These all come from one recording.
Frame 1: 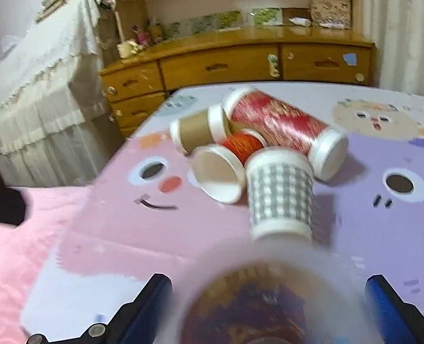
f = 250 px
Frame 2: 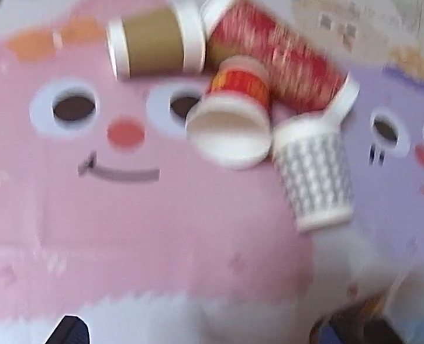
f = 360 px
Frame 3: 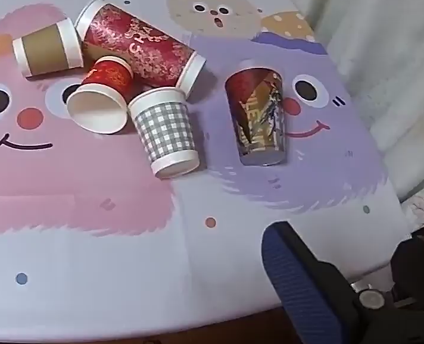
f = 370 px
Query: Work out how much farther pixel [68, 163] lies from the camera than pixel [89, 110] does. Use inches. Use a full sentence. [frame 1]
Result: The difference in camera distance, pixel [68, 163] minus pixel [89, 110], is 9.2 inches.
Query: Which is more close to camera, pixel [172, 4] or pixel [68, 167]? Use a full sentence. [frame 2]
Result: Of pixel [172, 4] and pixel [68, 167], nearest the camera position is pixel [68, 167].
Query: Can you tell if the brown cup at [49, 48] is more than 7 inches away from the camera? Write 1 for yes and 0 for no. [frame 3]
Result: 1
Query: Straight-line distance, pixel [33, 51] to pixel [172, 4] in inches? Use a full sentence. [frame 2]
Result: The vector from pixel [33, 51] to pixel [172, 4] has a length of 7.4 inches.
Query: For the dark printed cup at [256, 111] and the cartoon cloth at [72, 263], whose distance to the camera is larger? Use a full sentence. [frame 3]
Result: Of the dark printed cup at [256, 111] and the cartoon cloth at [72, 263], the more remote from the camera is the dark printed cup.
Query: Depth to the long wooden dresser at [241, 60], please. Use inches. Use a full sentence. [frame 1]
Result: The z-distance from the camera to the long wooden dresser at [241, 60] is 37.5 inches.
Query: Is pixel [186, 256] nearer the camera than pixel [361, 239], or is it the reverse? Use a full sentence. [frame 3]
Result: Of pixel [186, 256] and pixel [361, 239], nearest the camera position is pixel [186, 256].
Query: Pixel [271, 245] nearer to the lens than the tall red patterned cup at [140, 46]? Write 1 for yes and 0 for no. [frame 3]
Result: 1
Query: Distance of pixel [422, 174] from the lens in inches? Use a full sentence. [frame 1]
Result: In camera coordinates, pixel [422, 174] has a depth of 9.8 inches.
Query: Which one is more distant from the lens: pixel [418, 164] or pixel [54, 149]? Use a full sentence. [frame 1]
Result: Between pixel [418, 164] and pixel [54, 149], the object deeper in the scene is pixel [54, 149].
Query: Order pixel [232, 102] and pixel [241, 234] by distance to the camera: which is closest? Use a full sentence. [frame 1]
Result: Of pixel [232, 102] and pixel [241, 234], the shallower in depth is pixel [241, 234].
